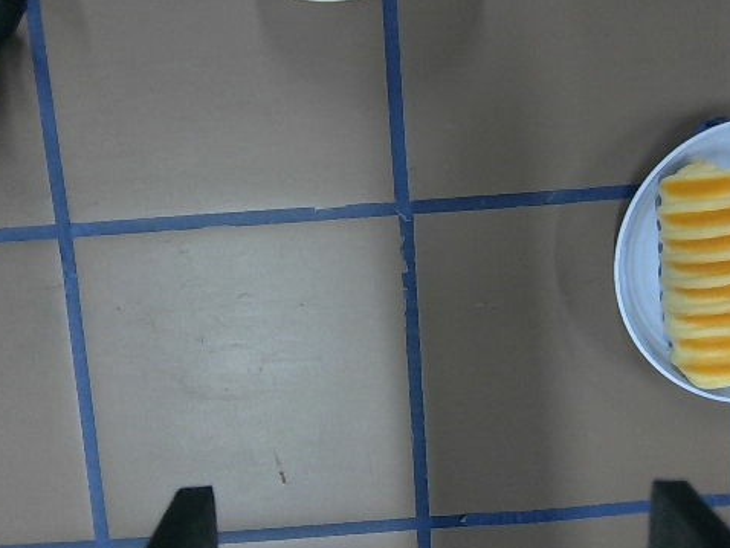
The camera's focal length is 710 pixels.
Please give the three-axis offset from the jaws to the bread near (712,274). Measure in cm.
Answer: Right by 20.7 cm, then up by 0.3 cm, then forward by 30.7 cm
